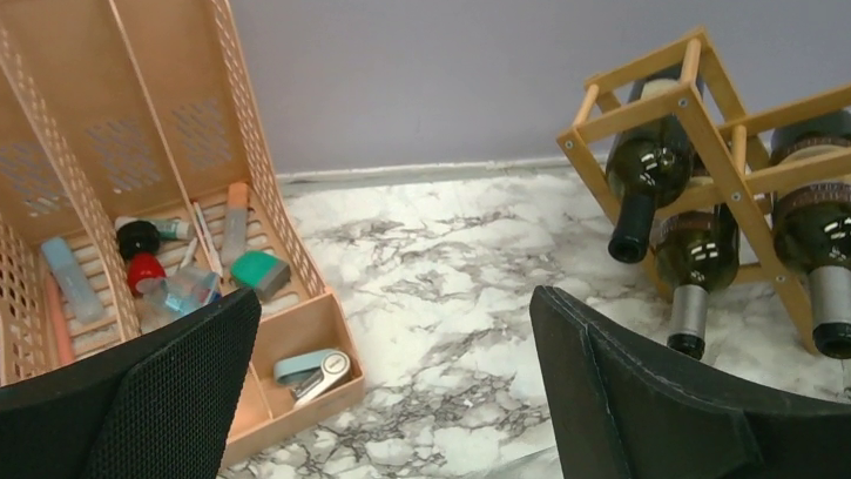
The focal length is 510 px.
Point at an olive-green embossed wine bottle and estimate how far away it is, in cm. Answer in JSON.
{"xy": [698, 233], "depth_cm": 47.8}
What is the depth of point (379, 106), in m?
0.62
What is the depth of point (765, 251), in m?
0.46
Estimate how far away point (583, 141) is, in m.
0.48
